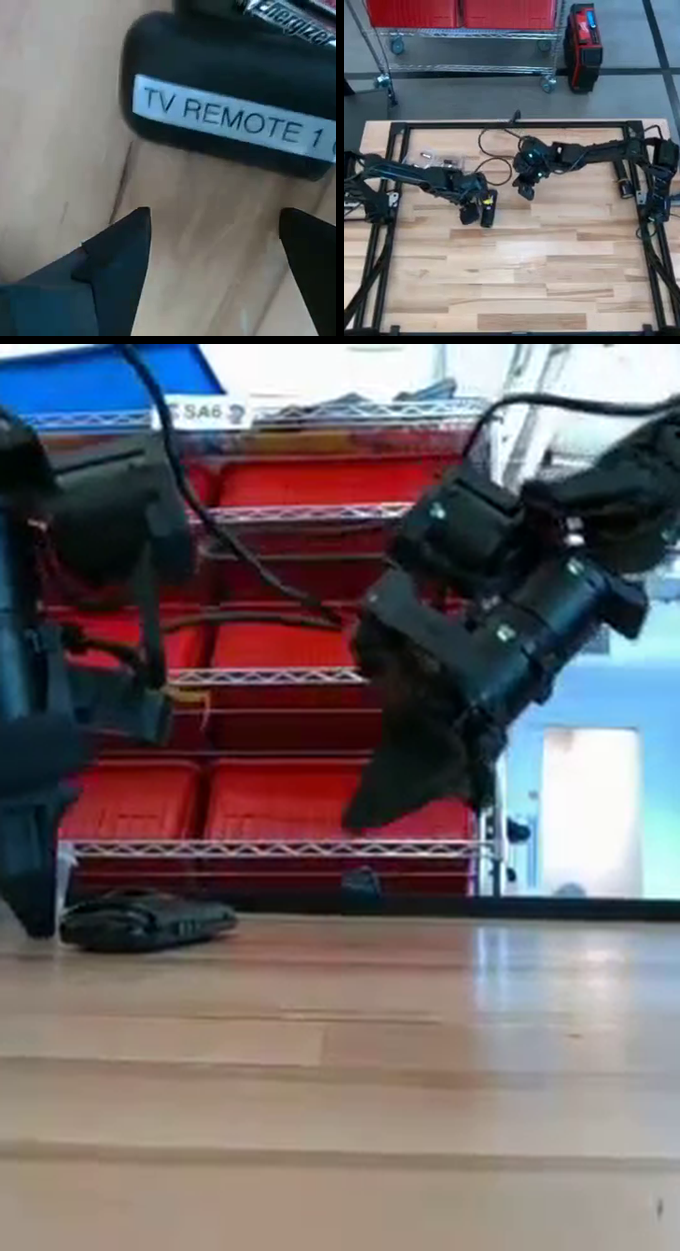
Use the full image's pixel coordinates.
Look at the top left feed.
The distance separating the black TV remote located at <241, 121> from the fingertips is 1.7 in.
